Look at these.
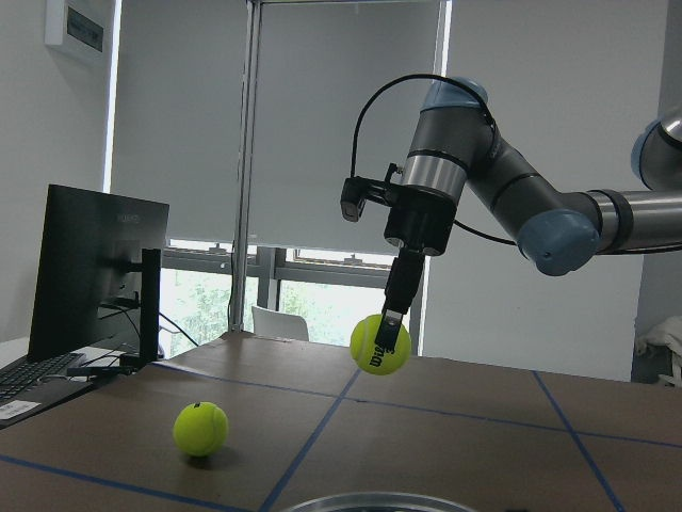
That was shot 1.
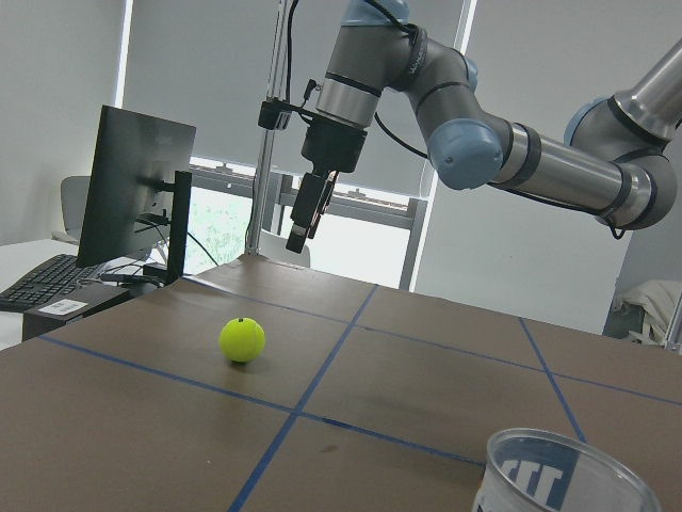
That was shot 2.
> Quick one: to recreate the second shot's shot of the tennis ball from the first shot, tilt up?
no
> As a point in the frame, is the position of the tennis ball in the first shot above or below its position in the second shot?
below
